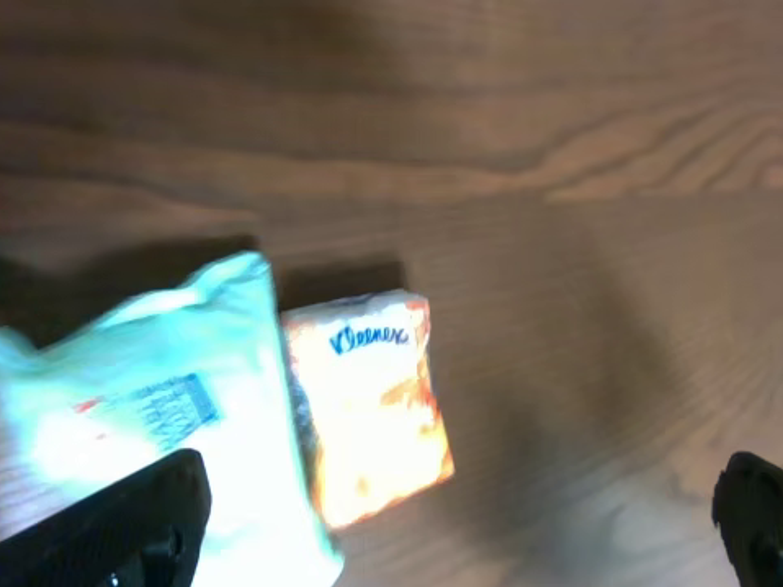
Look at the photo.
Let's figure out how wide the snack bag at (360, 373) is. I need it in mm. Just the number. 45
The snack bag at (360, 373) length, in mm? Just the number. 74
